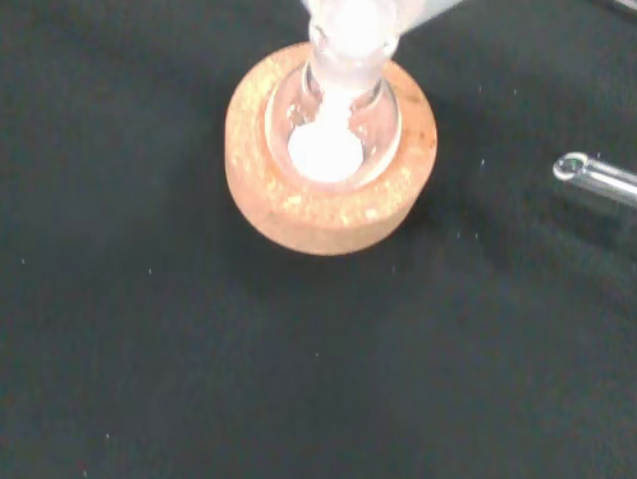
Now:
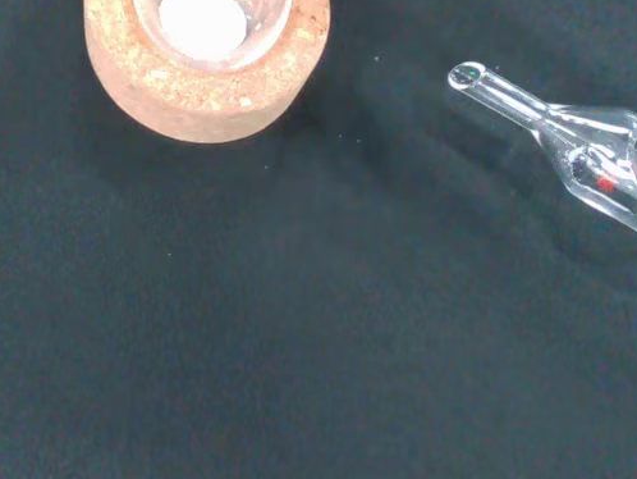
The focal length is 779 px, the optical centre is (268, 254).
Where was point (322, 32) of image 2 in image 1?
[432, 146]
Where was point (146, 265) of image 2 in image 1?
[297, 367]
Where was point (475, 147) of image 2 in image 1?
[589, 230]
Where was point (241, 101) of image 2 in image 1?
[367, 214]
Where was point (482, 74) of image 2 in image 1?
[586, 163]
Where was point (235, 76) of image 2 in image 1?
[360, 193]
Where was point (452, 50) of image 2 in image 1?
[553, 144]
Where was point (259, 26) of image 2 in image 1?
[374, 150]
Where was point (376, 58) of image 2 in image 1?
[482, 161]
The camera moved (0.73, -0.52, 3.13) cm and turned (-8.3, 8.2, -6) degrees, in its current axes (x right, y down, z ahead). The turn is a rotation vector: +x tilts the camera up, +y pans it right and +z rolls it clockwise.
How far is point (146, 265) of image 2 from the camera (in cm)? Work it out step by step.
Same point in image 1: (297, 367)
Lens distortion: small
Without the rotation = (297, 367) rotated by (8.3, -8.2, 6) degrees = (179, 250)
Disparity in x = 179 - 146 = 33 px
Pixels from centre = 179 - 268 = -89 px
Depth = (focal length × move right - pixels from centre × move ahead) / disparity = (779 × 0.73 - (-89) × 3.13) / 33 = (568.67 - (-278.57)) / 33 = 847.24 / 33 = 25.7 cm
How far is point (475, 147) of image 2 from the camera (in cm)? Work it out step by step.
Same point in image 1: (589, 230)
Lens distortion: small
Without the rotation = (589, 230) rotated by (8.3, -8.2, 6) degrees = (474, 147)
Disparity in x = 474 - 475 = -1 px, too small to triangulate
Depth ≈ 29.4 cm
